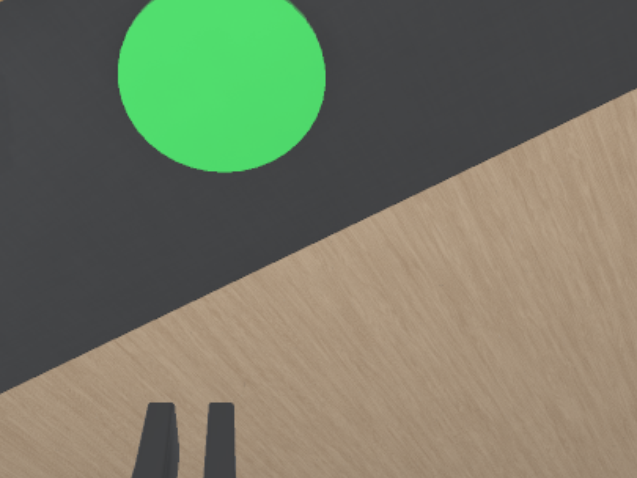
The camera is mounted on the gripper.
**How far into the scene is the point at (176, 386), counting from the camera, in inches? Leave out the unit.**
68

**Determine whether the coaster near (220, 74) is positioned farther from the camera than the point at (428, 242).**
no

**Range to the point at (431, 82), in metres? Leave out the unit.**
0.29

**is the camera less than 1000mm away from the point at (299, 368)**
no

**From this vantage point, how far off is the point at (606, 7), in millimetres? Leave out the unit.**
278

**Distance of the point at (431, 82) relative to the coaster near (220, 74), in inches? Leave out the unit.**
3

